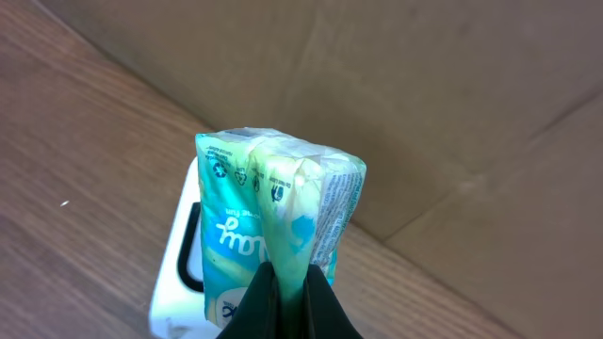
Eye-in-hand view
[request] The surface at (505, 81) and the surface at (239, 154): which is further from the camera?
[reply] The surface at (505, 81).
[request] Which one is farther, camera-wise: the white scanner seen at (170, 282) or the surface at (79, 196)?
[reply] The surface at (79, 196).
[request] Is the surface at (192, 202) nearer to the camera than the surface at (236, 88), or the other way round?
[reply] The surface at (192, 202).
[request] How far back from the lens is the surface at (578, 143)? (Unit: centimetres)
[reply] About 16.3cm.
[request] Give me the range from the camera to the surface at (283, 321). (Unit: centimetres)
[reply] About 8.1cm.
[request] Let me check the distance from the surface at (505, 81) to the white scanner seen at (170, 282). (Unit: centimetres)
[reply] About 21.6cm.
